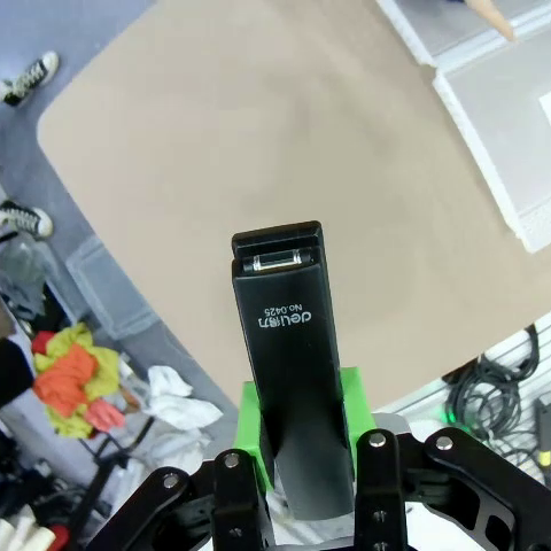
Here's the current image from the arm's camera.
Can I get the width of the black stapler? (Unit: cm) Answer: approx. 2.8 centimetres
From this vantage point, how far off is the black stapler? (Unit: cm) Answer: approx. 12.8 centimetres
